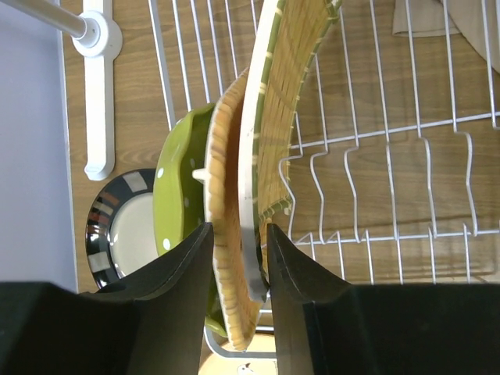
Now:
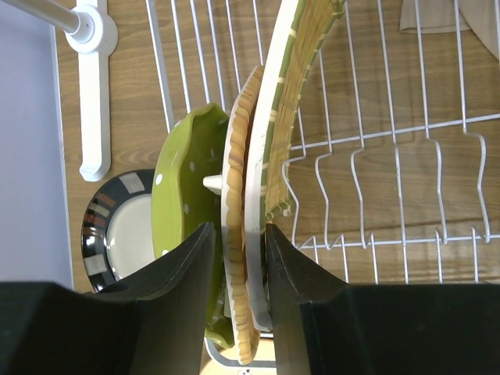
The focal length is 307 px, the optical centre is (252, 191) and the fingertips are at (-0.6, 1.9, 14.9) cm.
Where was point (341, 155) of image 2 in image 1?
[337, 154]
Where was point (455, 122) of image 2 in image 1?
[445, 121]
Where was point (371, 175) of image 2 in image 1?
[366, 173]
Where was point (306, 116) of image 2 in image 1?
[303, 117]
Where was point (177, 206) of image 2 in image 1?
[178, 200]
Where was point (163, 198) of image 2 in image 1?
[164, 192]
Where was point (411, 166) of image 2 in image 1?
[405, 164]
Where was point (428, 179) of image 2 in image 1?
[421, 177]
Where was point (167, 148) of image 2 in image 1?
[168, 144]
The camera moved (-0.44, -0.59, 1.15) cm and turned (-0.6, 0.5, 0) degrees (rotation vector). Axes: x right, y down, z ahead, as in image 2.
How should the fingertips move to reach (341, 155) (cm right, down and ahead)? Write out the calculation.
Match in image 1: (337, 154)
Lens distortion: small
Corrected for the turn = (337, 154) rotated by (0.6, -0.5, 0) degrees = (334, 151)
Shift in x = 334 − 341 = -7 px, too small to triangulate
Estimated depth ≈ 33.3 cm
Right of the camera ≈ 9.8 cm
Down from the camera ≈ -3.8 cm
From the fingertips = (right, down, depth) − fingertips = (9.8, -3.8, 33.3) − (-0.6, 1.9, 14.9) = (10.4, -5.7, 18.4) cm
Would the fingertips close on that exact spot? no
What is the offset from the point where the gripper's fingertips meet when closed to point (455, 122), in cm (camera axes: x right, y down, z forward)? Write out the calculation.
Match in image 1: (445, 121)
Lens distortion: small
Corrected for the turn = (445, 121) rotated by (0.6, -0.5, 0) degrees = (442, 118)
Shift in x = 442 − 455 = -13 px
Pixels from centre = 442 − 252 = 190 px
Depth = (focal length × move right − pixels from centre × move ahead) ÷ shift = (307 × (-0.44) − 190 × 1.15) ÷ (-13) = (-135.08 − 218.5) ÷ (-13) = -353.58 ÷ (-13) = 27.2 cm
Right of the camera ≈ 18.2 cm
Down from the camera ≈ -6.2 cm
From the fingertips = (right, down, depth) − fingertips = (18.2, -6.2, 27.2) − (-0.6, 1.9, 14.9) = (18.8, -8.1, 12.3) cm
Would the fingertips close on that exact spot? no
